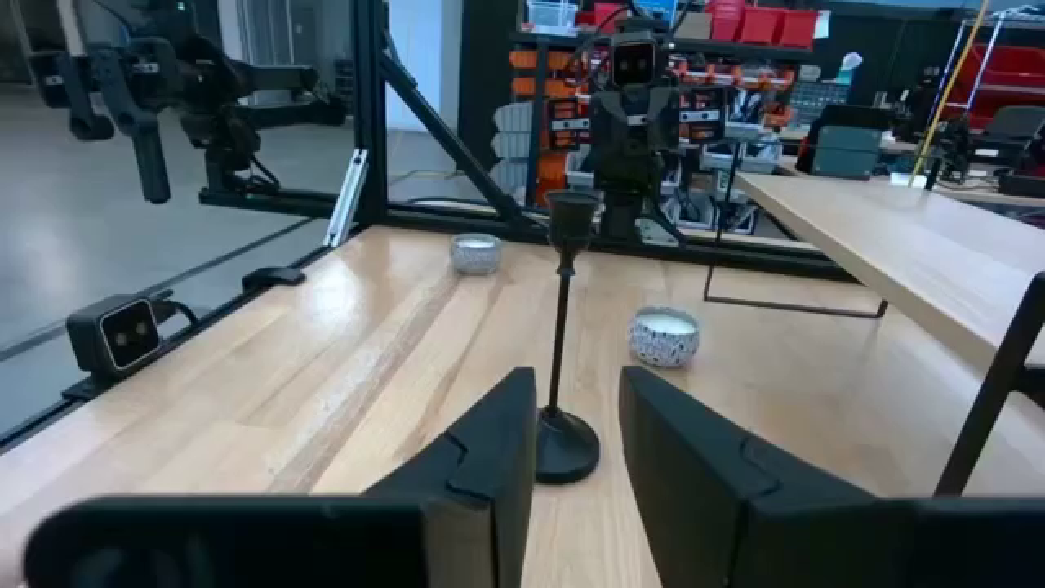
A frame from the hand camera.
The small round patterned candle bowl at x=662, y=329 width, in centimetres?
5.9cm.
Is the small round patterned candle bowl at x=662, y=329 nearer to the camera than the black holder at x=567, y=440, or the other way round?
The black holder.
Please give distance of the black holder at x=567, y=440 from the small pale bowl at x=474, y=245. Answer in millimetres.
327mm.
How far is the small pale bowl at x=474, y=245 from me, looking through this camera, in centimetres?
62.0cm.
